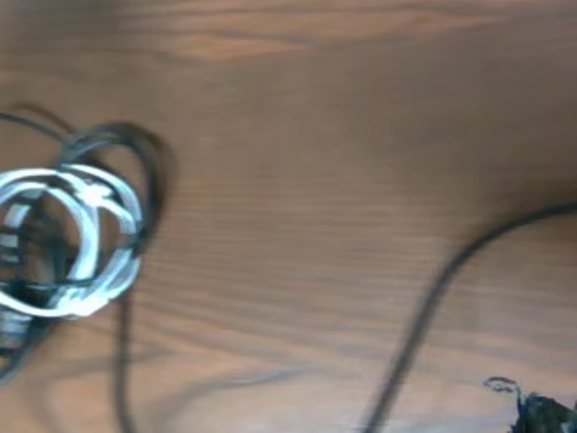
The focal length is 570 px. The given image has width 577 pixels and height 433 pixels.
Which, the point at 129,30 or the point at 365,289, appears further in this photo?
the point at 129,30

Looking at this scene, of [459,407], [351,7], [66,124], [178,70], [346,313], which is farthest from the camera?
[66,124]

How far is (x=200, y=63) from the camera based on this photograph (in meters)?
0.358

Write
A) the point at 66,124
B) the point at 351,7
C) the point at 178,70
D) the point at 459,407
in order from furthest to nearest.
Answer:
the point at 66,124 → the point at 178,70 → the point at 351,7 → the point at 459,407

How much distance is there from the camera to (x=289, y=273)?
299 millimetres

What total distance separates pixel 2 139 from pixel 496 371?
36.8 centimetres

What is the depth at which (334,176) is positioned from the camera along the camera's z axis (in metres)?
0.305

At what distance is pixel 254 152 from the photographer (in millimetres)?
327

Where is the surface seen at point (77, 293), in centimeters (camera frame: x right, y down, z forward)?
(-12.8, 4.6, 32.6)

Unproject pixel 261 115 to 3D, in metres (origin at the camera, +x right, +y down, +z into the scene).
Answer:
(-0.017, -0.058, 0.331)

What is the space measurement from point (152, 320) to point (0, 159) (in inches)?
7.58

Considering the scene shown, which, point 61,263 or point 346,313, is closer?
point 346,313

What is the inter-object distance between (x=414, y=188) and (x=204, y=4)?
0.189m

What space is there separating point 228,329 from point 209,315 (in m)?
0.014

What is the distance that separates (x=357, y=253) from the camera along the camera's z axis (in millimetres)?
289

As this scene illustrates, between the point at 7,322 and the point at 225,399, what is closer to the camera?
the point at 225,399

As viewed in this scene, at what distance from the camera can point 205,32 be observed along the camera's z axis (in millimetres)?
363

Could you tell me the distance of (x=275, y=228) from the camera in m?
0.309

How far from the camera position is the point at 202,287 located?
316 millimetres

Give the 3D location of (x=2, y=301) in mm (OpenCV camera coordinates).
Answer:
(-170, 50, 314)

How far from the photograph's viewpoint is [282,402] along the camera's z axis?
0.925ft

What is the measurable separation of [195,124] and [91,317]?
5.38 inches

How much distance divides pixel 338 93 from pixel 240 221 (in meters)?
0.088
